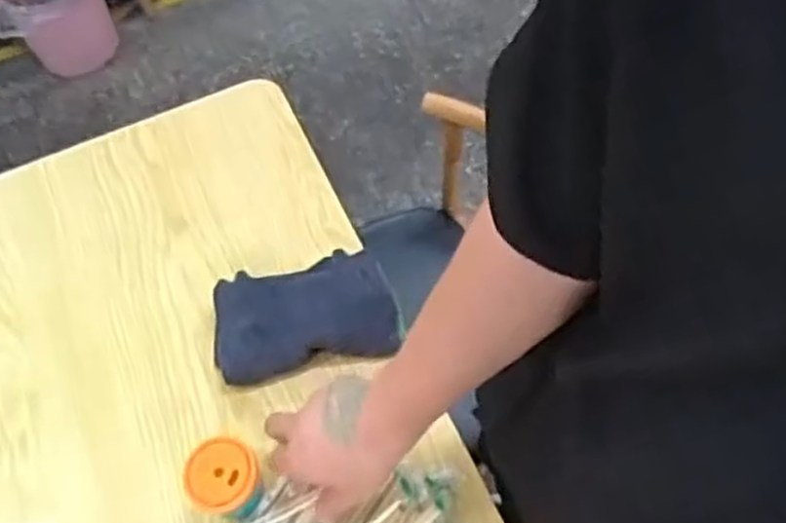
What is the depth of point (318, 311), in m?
0.74
